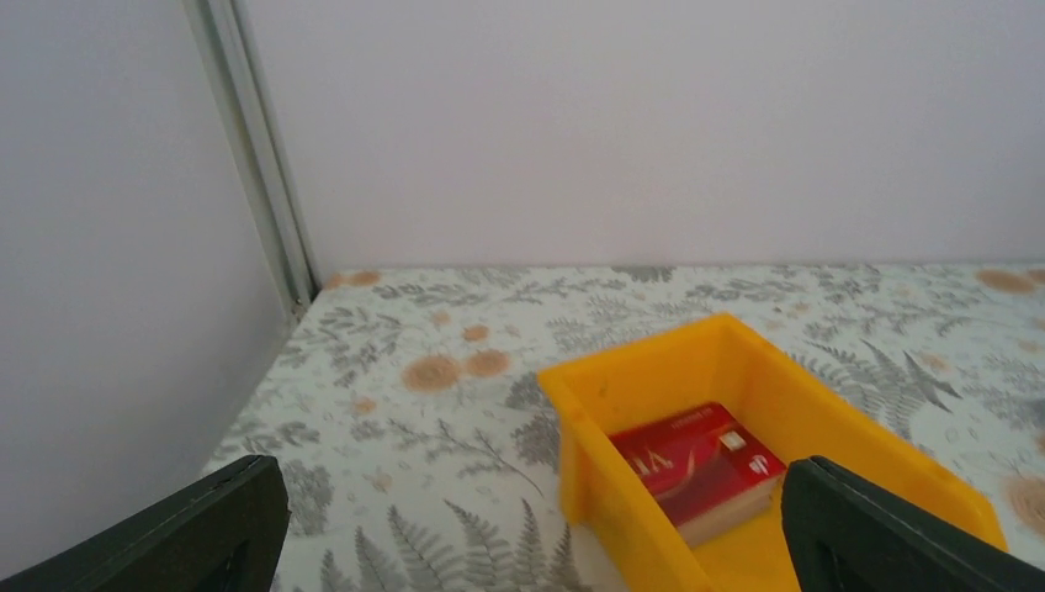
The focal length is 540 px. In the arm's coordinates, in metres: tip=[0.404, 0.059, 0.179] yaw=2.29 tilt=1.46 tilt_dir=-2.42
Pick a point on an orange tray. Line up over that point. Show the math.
Orange tray: at (705, 363)
Going straight down, the gripper lands: below the picture
Gap right in the picture ≈ 0.091 m
Gap up in the picture ≈ 0.170 m
Picture right, in the arm's axes = (cos(yaw), sin(yaw)) = (cos(2.29), sin(2.29)) = (-0.659, 0.752)
Picture up, in the arm's axes = (-sin(yaw), cos(yaw)) = (-0.752, -0.659)
Move = gap right * picture right + gap up * picture up = 0.091 * (-0.659, 0.752) + 0.170 * (-0.752, -0.659) = (-0.188, -0.044) m
Target = tip + move = (0.404, 0.059) + (-0.188, -0.044) = (0.216, 0.015) m
Distance to move = sqrt((-0.188)^2 + (-0.044)^2) = 0.193 m
Already lined up (within 0.02 m)? 0.193 >= 0.02, so no
